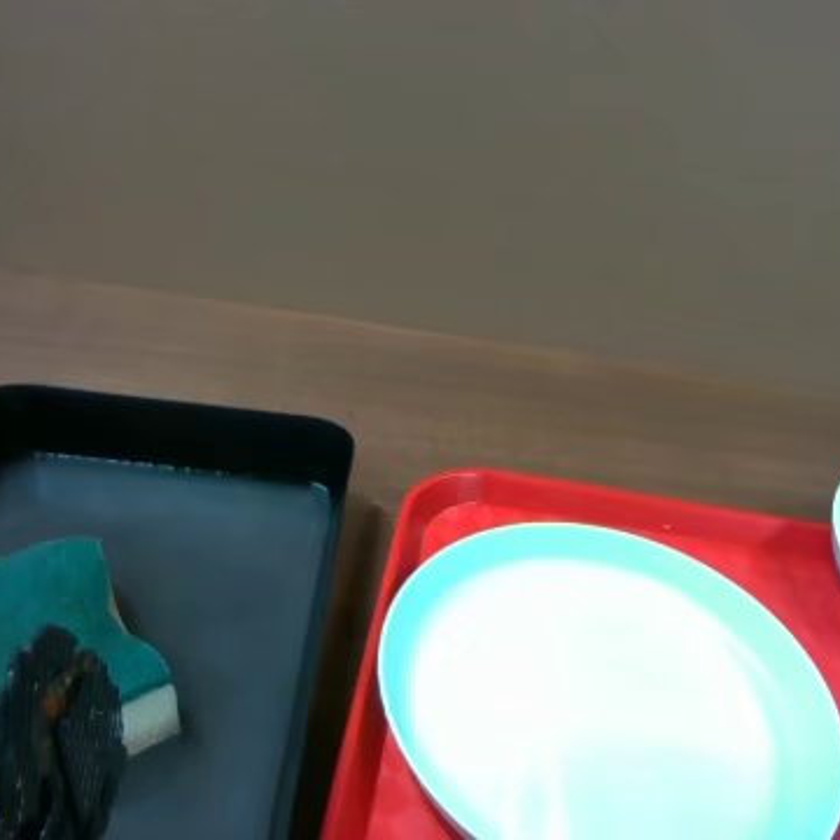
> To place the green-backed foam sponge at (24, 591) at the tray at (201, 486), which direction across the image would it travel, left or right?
right
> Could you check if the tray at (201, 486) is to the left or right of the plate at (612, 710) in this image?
left
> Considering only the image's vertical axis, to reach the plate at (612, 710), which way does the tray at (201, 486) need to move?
down
